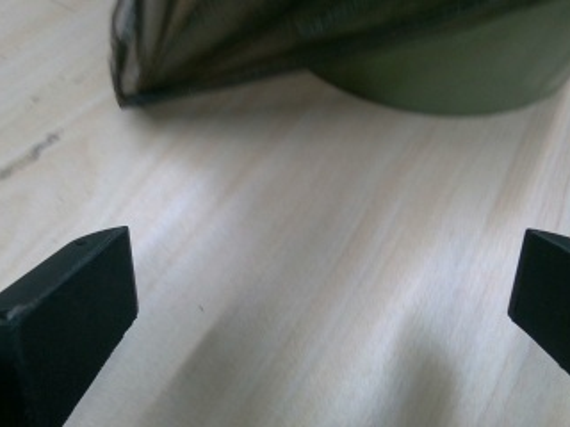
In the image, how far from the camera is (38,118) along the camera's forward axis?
15.4cm

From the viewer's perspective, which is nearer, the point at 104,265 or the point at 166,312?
the point at 104,265

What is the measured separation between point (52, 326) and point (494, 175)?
0.493 feet

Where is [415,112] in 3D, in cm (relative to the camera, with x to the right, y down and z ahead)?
(5.5, -4.3, 16.2)

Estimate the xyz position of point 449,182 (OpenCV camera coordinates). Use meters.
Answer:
(0.063, -0.012, 0.146)

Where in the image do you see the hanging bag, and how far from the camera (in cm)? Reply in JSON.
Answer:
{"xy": [205, 45], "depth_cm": 12.2}

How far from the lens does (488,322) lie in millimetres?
120

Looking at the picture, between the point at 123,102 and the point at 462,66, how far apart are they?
0.421 ft

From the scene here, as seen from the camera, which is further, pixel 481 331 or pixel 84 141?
pixel 84 141

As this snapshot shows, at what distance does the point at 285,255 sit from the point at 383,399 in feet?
0.170

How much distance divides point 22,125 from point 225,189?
88 millimetres

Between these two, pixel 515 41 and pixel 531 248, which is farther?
pixel 515 41

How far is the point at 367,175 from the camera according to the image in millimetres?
146

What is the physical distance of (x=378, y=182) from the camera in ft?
0.475

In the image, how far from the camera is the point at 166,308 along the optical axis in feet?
0.393

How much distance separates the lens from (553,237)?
0.258ft

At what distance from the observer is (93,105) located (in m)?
0.158

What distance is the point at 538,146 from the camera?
6.11 inches
